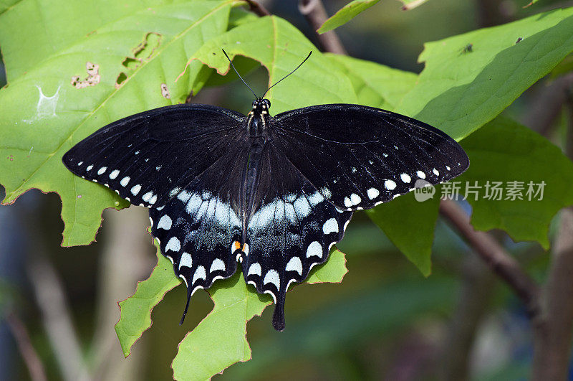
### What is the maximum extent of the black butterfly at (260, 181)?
3.6 inches

